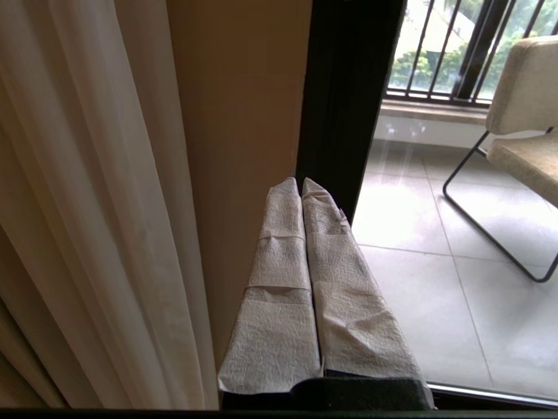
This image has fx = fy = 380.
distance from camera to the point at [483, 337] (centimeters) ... 132
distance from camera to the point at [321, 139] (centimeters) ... 56
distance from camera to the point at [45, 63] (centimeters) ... 31
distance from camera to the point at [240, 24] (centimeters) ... 39
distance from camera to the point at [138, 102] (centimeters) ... 37
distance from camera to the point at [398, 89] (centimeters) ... 203
